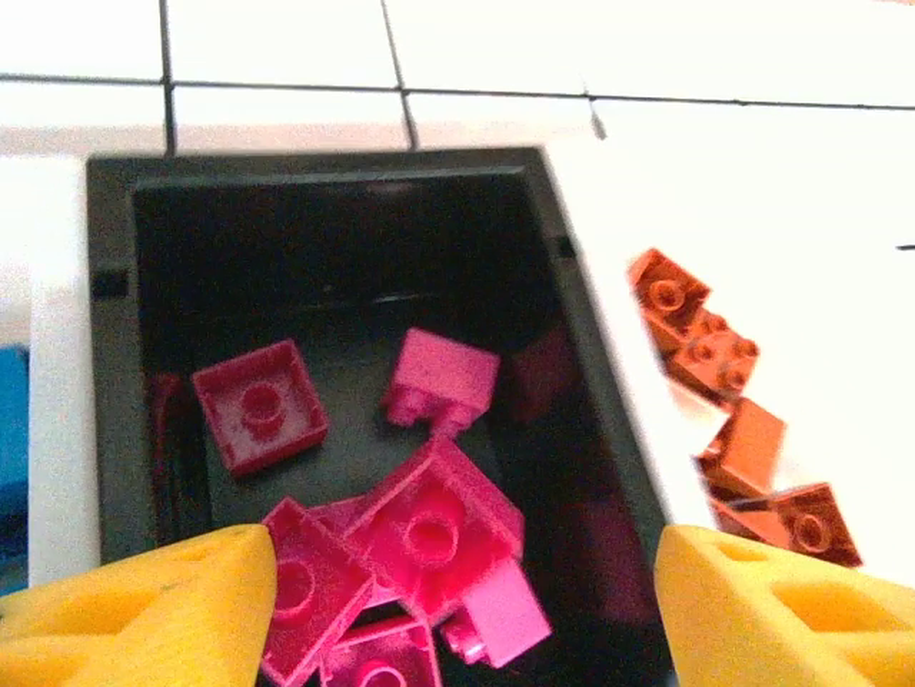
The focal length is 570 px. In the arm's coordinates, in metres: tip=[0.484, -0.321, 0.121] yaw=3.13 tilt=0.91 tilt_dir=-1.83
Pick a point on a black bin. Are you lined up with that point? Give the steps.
Black bin: at (112, 215)
Spot straight below the gripper: (389, 567)
Error right in the picture ≈ -0.074 m
Error up in the picture ≈ 0.071 m
Picture right, in the arm's axes = (cos(yaw), sin(yaw)) = (cos(3.13), sin(3.13)) = (-1.000, 0.012)
Picture up, in the arm's axes = (-sin(yaw), cos(yaw)) = (-0.012, -1.000)
Move = error right * picture right + error up * picture up = -0.074 * (-1.000, 0.012) + 0.071 * (-0.012, -1.000) = (0.073, -0.072) m
Target = tip + move = (0.484, -0.321) + (0.073, -0.072) = (0.557, -0.393) m
Distance to move = sqrt(0.073^2 + (-0.072)^2) = 0.103 m
Lined up (within 0.02 m)? 0.103 >= 0.02, so no
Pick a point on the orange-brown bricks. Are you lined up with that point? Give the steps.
Orange-brown bricks: at (714, 365)
Spot straight below the gripper: (389, 567)
Error right in the picture ≈ 0.127 m
Error up in the picture ≈ 0.075 m
Picture right, in the arm's axes = (cos(yaw), sin(yaw)) = (cos(3.13), sin(3.13)) = (-1.000, 0.012)
Picture up, in the arm's axes = (-sin(yaw), cos(yaw)) = (-0.012, -1.000)
Move = error right * picture right + error up * picture up = 0.127 * (-1.000, 0.012) + 0.075 * (-0.012, -1.000) = (-0.128, -0.073) m
Target = tip + move = (0.484, -0.321) + (-0.128, -0.073) = (0.356, -0.394) m
Distance to move = sqrt((-0.128)^2 + (-0.073)^2) = 0.147 m
Lined up (within 0.02 m)? 0.147 >= 0.02, so no
